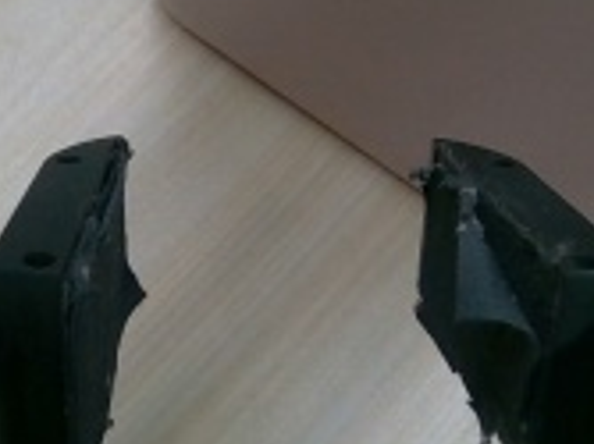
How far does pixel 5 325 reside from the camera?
7.3 centimetres

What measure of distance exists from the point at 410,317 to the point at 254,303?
0.125 feet

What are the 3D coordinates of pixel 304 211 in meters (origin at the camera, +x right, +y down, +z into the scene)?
(0.001, -0.003, 0.198)

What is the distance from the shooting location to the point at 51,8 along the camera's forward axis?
0.670ft

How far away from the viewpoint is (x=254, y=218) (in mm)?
195

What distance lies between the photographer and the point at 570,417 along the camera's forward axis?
82 millimetres

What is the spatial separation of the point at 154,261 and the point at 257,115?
4.8 cm

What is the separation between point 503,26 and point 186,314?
100 mm

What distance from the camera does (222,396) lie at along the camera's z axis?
18.0cm

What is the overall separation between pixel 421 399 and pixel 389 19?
0.09 m

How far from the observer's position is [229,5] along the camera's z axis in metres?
0.18

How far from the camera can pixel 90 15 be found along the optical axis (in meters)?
0.20

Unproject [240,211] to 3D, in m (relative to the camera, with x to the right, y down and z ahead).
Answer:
(-0.015, -0.003, 0.195)

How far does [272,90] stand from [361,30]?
50 mm

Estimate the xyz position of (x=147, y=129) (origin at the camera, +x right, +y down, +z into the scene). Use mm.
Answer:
(-39, -24, 198)

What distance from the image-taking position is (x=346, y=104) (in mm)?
189

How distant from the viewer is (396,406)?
186 millimetres

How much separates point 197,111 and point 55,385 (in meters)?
0.14
